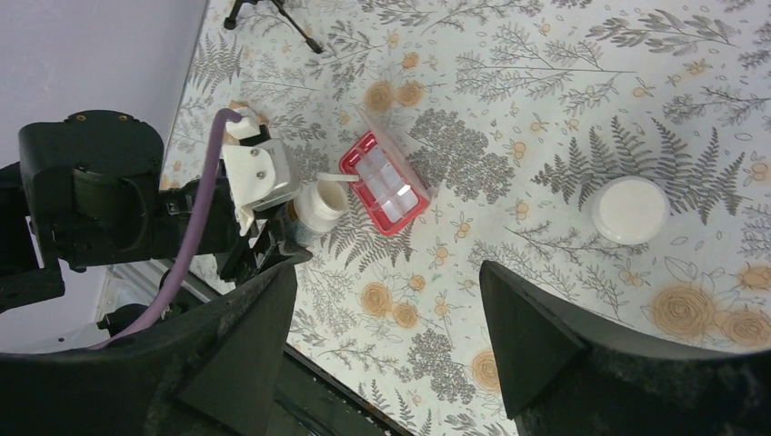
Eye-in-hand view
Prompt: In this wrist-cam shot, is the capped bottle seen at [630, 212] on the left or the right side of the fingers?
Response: Right, that's it.

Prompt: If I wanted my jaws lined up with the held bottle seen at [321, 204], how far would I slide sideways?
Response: Maybe 6.3 centimeters left.

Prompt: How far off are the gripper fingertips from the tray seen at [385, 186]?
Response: Around 30.9 centimeters to the tray.

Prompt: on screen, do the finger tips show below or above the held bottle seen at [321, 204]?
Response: The finger tips appear below the held bottle seen at [321, 204] in the photo.

